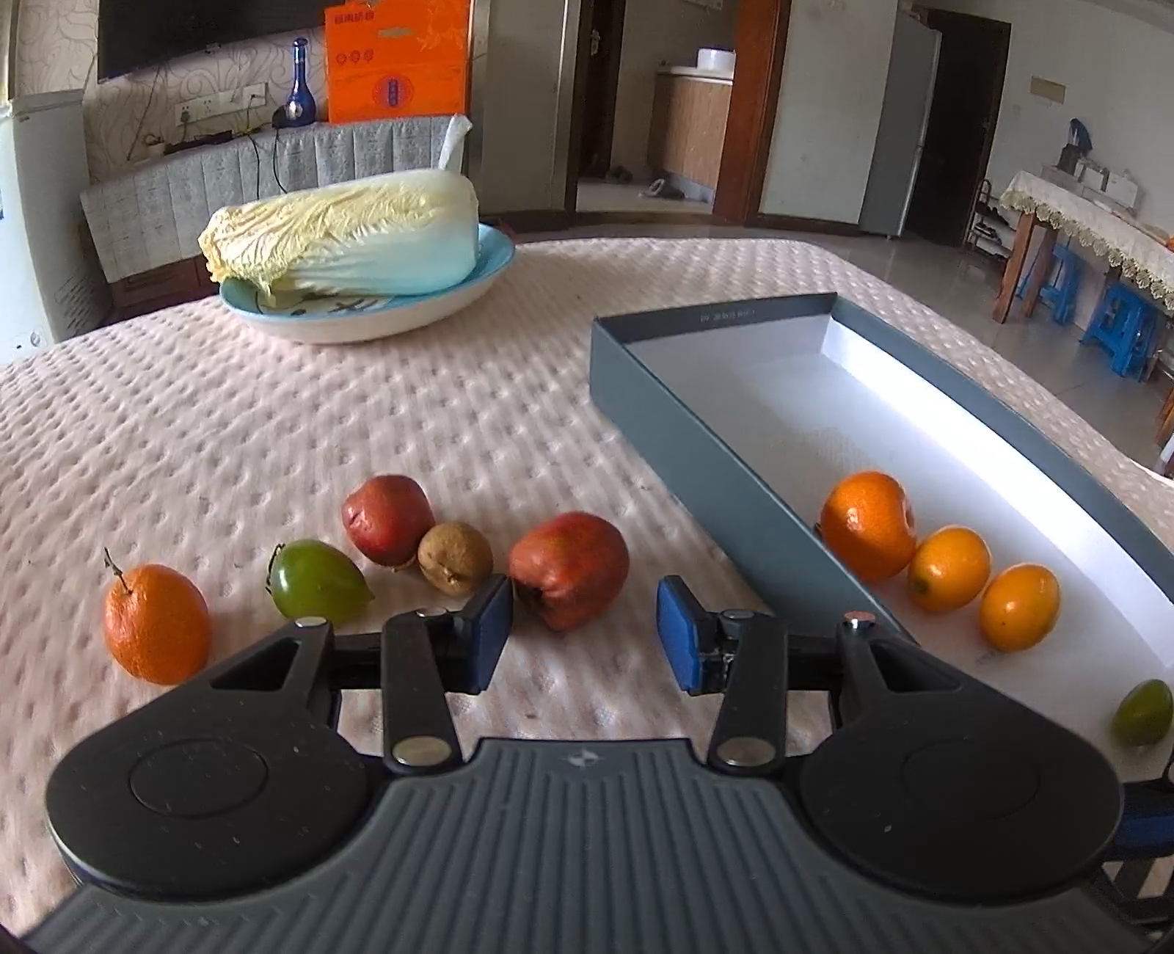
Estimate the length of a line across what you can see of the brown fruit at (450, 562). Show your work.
Real span ≈ 2.2 cm
Opposite edges: (431, 584), (478, 531)
Apparent span = √((478 − 431)² + (584 − 531)²) = 71 px
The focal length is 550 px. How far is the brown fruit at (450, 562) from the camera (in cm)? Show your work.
Distance = focal length × real span / apparent span = 550 × 2.2 / 71 = 17.0 cm
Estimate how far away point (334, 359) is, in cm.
28.0
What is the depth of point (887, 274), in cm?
228.9
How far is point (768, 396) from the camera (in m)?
0.273
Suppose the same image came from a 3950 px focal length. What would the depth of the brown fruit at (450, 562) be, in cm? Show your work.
Distance = focal length × real span / apparent span = 3950 × 2.2 / 71 = 122.4 cm
